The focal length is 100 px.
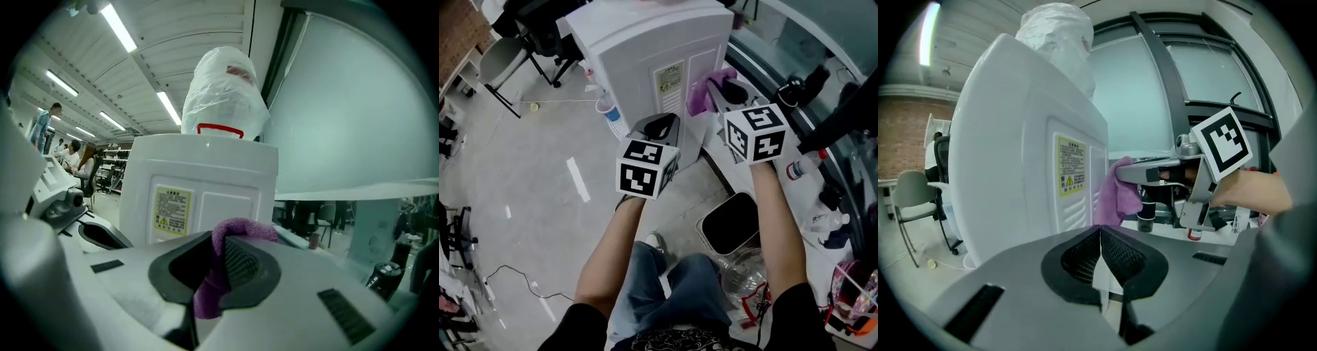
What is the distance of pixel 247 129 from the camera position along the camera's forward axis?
22.9 cm

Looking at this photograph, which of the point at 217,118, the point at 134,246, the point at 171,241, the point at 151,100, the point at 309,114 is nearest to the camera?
the point at 171,241

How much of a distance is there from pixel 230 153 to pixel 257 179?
0.183 ft

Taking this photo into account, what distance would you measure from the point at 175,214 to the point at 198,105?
0.804ft

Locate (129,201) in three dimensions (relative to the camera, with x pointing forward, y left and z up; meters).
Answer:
(0.151, 0.163, -0.041)

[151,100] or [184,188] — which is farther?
[151,100]

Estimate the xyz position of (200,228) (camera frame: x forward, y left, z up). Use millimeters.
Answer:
(141, 28, -71)

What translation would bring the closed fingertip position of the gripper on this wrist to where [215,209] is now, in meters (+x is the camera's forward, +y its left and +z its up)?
(0.038, -0.001, 0.010)

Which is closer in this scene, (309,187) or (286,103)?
(309,187)

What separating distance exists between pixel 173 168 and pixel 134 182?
0.081m

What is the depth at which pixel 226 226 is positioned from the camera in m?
0.097

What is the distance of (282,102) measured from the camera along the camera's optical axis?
2.893ft

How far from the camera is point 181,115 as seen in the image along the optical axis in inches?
104.86

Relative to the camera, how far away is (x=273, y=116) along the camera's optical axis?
45.23 inches

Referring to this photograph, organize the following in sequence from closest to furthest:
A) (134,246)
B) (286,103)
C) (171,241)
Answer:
(171,241), (134,246), (286,103)

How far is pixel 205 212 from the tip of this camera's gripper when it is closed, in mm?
40

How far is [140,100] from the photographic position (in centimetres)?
195.8

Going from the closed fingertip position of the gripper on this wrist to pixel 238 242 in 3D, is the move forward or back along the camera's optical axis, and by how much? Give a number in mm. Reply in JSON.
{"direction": "back", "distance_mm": 29}

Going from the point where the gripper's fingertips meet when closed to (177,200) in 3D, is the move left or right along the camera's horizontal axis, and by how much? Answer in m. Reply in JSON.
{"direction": "left", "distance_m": 0.057}

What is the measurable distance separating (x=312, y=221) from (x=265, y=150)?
1.554 m

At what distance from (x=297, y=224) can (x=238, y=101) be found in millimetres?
1707

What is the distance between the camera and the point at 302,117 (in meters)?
0.578

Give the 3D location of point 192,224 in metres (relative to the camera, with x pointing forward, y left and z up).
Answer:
(0.142, 0.040, -0.067)

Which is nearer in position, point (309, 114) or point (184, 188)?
point (184, 188)

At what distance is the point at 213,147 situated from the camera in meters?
0.157

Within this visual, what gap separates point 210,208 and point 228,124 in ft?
0.607

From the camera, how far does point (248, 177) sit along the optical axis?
149 millimetres
